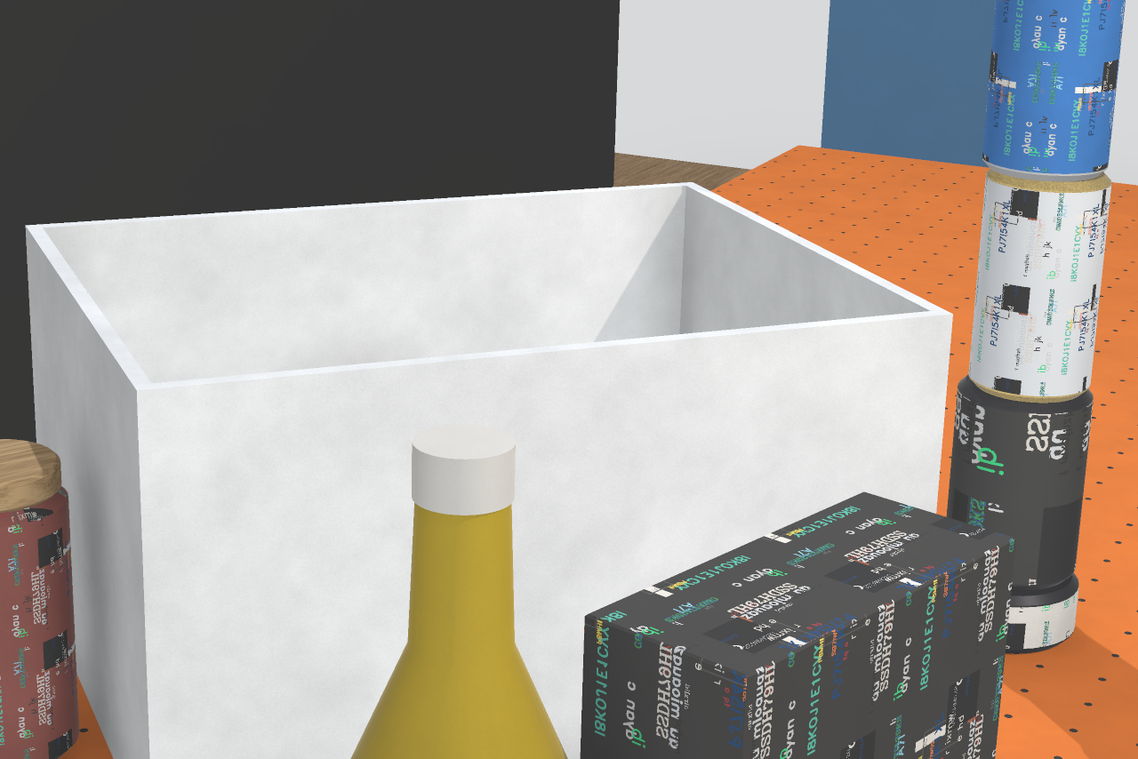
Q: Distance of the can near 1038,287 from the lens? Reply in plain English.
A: Looks like 3.8 feet.
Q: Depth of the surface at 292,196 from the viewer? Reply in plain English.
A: That's 6.5 feet.
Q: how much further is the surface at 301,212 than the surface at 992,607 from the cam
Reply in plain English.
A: 1.6 feet.
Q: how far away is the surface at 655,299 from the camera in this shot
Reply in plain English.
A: 4.4 feet, roughly.
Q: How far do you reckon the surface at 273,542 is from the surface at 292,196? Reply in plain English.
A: 3.5 feet or so.
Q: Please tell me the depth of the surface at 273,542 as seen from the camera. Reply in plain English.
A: Maybe 3.2 feet.
